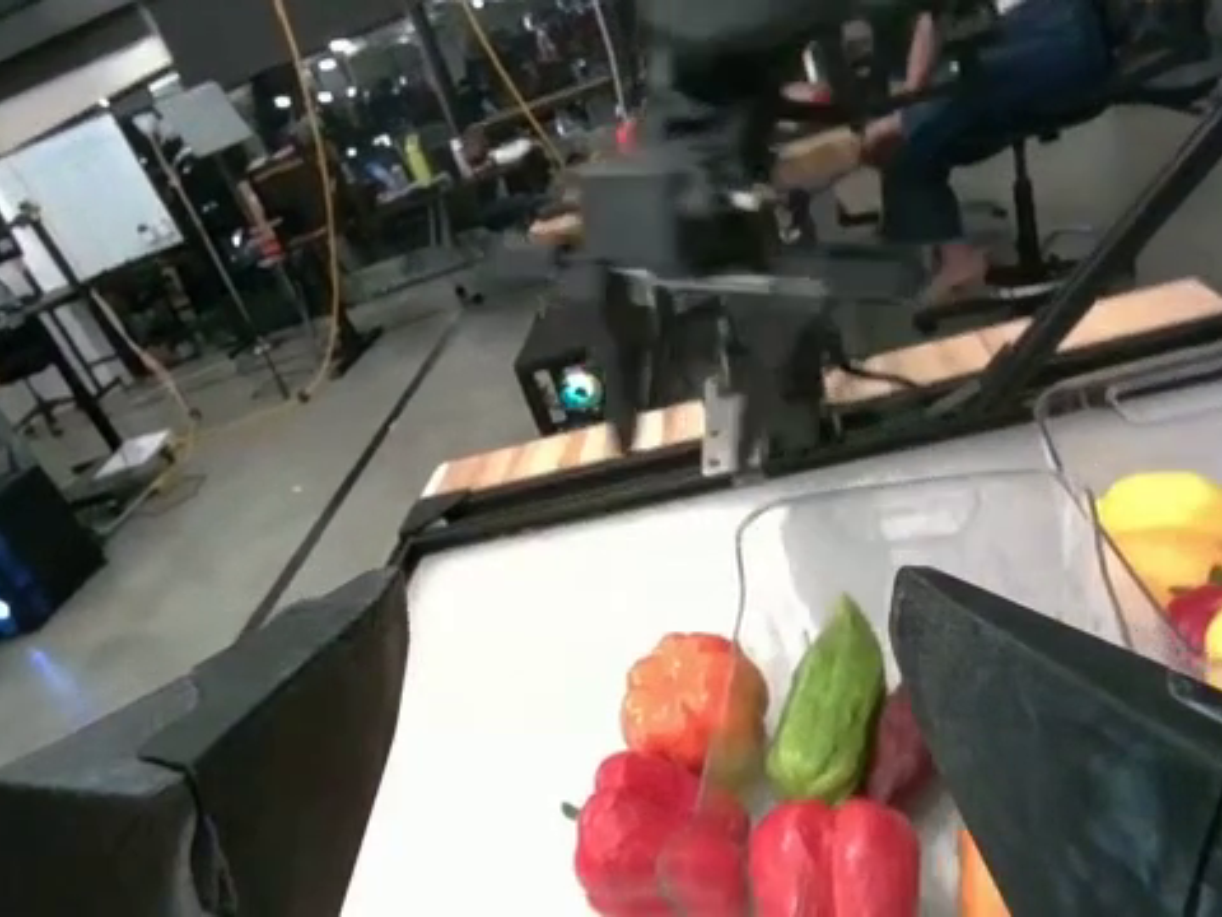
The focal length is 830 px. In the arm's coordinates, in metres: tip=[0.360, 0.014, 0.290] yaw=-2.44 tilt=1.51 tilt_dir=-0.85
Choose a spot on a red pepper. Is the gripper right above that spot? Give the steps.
Red pepper: at (658, 824)
Going straight down, the gripper lands: below the picture
Offset right in the picture ≈ -0.043 m
Offset up in the picture ≈ 0.170 m
Picture right, in the arm's axes = (cos(yaw), sin(yaw)) = (cos(-2.44), sin(-2.44)) = (-0.764, -0.645)
Picture up, in the arm's axes = (-sin(yaw), cos(yaw)) = (0.645, -0.764)
Move = offset right × picture right + offset up × picture up = -0.043 × (-0.764, -0.645) + 0.170 × (0.645, -0.764) = (0.143, -0.102) m
New position = tip + move = (0.360, 0.014) + (0.143, -0.102) = (0.503, -0.088) m
Distance to move = √(0.143² + (-0.102)²) = 0.176 m
Lined up (within 0.02 m)? 0.176 ≥ 0.02, so no
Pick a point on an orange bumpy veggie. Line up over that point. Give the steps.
Orange bumpy veggie: at (698, 691)
Going straight down, the gripper lands: below the picture
Offset right in the picture ≈ -0.013 m
Offset up in the picture ≈ 0.243 m
Picture right, in the arm's axes = (cos(yaw), sin(yaw)) = (cos(-2.44), sin(-2.44)) = (-0.764, -0.645)
Picture up, in the arm's axes = (-sin(yaw), cos(yaw)) = (0.645, -0.764)
Move = offset right × picture right + offset up × picture up = -0.013 × (-0.764, -0.645) + 0.243 × (0.645, -0.764) = (0.167, -0.177) m
New position = tip + move = (0.360, 0.014) + (0.167, -0.177) = (0.527, -0.163) m
Distance to move = √(0.167² + (-0.177)²) = 0.243 m
Lined up already (within 0.02 m)? 0.243 ≥ 0.02, so no
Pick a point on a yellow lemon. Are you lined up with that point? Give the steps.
Yellow lemon: at (1157, 497)
Going straight down, the gripper lands: below the picture
Offset right in the picture ≈ 0.248 m
Offset up in the picture ≈ 0.301 m
Picture right, in the arm's axes = (cos(yaw), sin(yaw)) = (cos(-2.44), sin(-2.44)) = (-0.764, -0.645)
Picture up, in the arm's axes = (-sin(yaw), cos(yaw)) = (0.645, -0.764)
Move = offset right × picture right + offset up × picture up = 0.248 × (-0.764, -0.645) + 0.301 × (0.645, -0.764) = (0.005, -0.390) m
New position = tip + move = (0.360, 0.014) + (0.005, -0.390) = (0.365, -0.376) m
Distance to move = √(0.005² + (-0.390)²) = 0.390 m
Lined up (within 0.02 m)? 0.390 ≥ 0.02, so no
